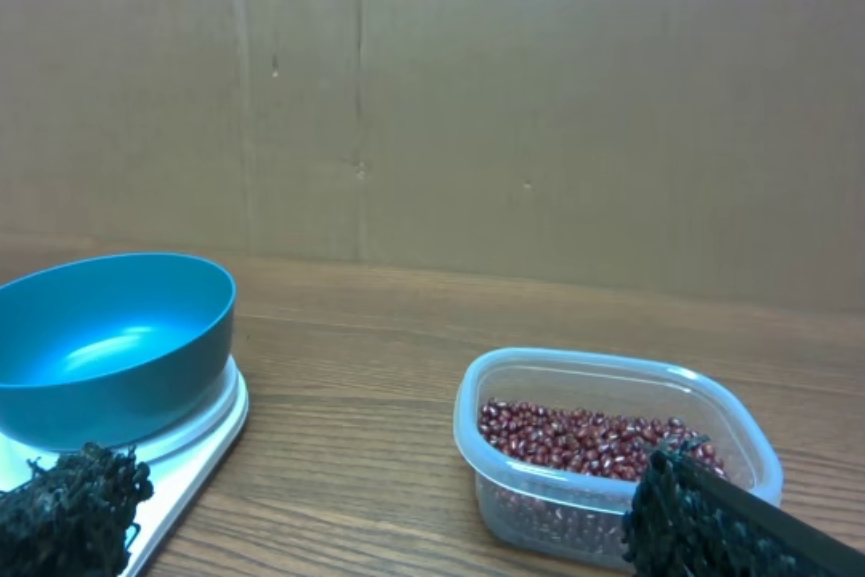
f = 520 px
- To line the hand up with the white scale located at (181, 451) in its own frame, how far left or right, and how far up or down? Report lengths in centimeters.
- left 12.8 cm / down 15.2 cm
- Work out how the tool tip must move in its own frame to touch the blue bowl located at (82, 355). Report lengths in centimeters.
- left 22.4 cm / down 13.0 cm / forward 24.7 cm
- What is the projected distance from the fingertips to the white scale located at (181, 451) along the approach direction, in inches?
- about 6.8 in
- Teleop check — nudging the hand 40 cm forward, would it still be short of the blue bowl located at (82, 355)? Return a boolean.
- false
